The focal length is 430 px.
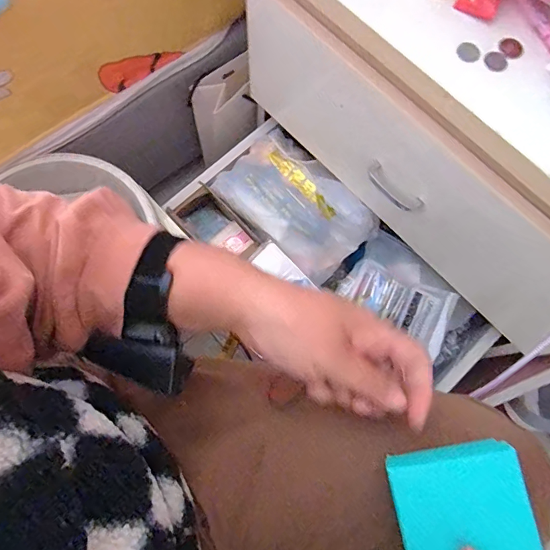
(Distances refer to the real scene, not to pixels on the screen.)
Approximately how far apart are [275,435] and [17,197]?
24.8 cm

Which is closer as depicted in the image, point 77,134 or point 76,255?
point 76,255

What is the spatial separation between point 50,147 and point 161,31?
20.8 cm

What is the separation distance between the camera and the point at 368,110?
679mm

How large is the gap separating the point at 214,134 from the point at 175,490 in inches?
21.12

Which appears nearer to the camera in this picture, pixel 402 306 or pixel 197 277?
pixel 197 277

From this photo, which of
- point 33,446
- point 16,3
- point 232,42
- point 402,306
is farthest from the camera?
point 232,42

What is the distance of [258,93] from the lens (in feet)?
2.262

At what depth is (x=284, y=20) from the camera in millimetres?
621

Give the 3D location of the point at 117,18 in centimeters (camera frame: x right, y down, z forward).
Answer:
(-18.0, -29.3, 49.3)

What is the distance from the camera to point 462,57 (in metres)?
0.351

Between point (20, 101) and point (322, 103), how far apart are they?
423 millimetres

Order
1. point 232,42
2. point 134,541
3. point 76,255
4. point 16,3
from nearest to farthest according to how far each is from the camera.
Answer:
point 134,541
point 76,255
point 16,3
point 232,42

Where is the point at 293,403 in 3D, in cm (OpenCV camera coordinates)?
(1.4, 9.7, 32.6)

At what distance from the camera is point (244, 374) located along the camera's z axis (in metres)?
0.339

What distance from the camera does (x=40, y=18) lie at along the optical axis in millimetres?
428

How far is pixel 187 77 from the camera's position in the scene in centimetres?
62.0

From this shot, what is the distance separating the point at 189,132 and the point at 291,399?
19.17 inches

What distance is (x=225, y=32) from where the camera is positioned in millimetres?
624

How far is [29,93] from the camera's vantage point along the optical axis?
1.607 feet

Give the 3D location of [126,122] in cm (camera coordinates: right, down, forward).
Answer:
(-20.9, -21.5, 60.8)

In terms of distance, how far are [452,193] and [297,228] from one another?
269mm

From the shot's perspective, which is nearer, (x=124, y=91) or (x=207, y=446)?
(x=207, y=446)
